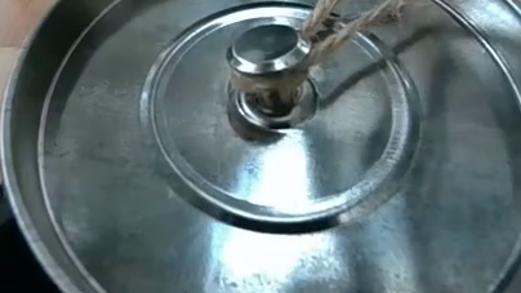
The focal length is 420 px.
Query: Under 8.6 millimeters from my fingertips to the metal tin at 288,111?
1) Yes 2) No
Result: 2
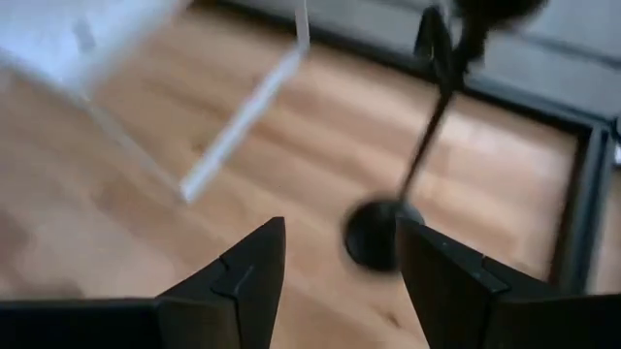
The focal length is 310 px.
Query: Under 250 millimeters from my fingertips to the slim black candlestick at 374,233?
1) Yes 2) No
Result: 1
